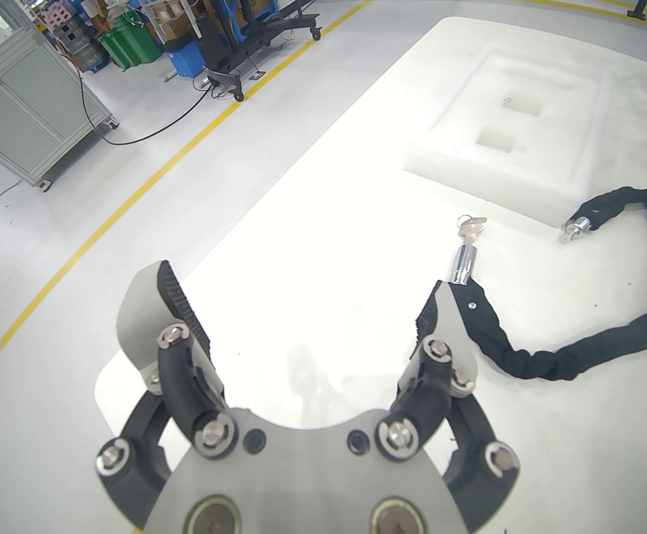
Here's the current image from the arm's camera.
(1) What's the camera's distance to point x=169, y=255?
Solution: About 1.27 m
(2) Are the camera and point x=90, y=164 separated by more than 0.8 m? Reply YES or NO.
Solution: YES
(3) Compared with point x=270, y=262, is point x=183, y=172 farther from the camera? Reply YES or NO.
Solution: YES
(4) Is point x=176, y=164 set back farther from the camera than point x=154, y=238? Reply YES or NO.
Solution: YES
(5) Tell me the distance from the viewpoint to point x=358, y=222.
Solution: About 0.31 m
